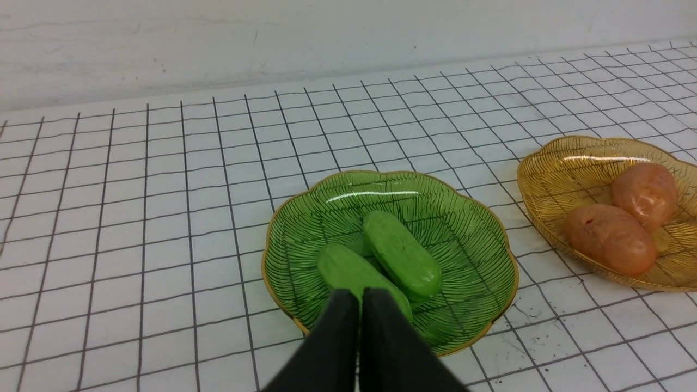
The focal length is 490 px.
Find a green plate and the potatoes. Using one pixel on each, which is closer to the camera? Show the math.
Green plate: at (473, 233), depth ~ 53.1 cm
Potatoes: at (610, 238), depth ~ 47.9 cm
Depths: 47.9 < 53.1
Closer: potatoes
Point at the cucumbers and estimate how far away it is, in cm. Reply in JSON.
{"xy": [403, 262], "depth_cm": 46.0}
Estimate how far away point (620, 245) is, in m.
0.474
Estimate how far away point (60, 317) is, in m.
0.457
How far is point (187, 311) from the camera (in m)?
0.466
